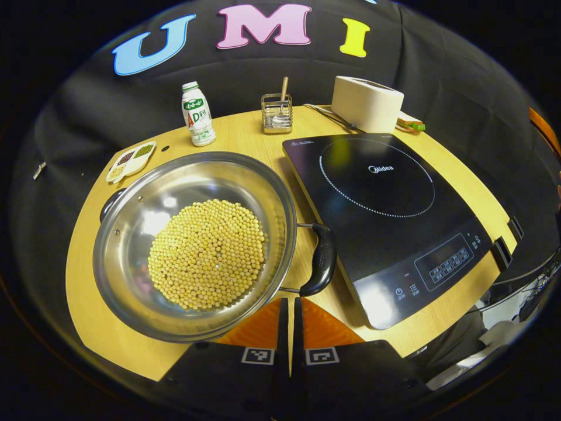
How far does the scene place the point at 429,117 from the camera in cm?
58.3

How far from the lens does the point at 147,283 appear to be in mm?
184

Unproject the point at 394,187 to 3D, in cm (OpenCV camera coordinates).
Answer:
(16.2, -3.7, 22.9)

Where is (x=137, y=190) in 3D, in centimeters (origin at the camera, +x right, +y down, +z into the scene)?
(-22.9, -3.6, 23.4)

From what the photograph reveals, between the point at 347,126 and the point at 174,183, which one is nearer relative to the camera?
the point at 174,183

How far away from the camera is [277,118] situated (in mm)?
414

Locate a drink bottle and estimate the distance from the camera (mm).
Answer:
(198, 114), 355 mm

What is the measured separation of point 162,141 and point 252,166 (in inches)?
18.77

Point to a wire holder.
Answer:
[276,113]

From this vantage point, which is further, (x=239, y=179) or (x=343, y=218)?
(x=239, y=179)

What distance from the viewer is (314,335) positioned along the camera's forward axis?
0.257ft

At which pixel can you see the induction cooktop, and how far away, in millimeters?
(391, 216), 197 millimeters

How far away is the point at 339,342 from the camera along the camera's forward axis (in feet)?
0.222

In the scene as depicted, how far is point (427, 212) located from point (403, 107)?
2.460ft

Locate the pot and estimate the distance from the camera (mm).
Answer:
(191, 242), 228 mm

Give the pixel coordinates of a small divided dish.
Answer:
(131, 162)

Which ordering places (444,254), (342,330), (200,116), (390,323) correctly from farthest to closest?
(200,116) > (444,254) > (390,323) > (342,330)

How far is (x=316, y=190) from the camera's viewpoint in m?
0.234

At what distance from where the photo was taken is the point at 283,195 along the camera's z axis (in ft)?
0.676

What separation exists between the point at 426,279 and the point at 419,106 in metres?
0.906

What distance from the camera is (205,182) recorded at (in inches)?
10.83

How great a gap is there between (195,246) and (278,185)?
0.140m

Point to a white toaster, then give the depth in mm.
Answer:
[367,103], 353 mm
